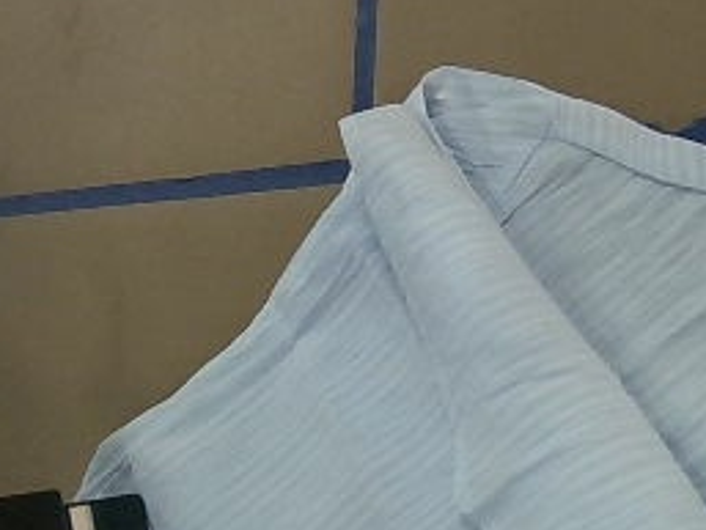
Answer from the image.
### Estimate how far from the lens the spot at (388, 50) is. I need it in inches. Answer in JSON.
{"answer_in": 19.6}

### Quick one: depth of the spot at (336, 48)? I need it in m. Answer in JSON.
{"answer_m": 0.515}

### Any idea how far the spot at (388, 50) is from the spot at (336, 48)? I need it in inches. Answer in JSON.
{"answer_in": 1.0}

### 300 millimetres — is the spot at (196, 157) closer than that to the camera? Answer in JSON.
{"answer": false}

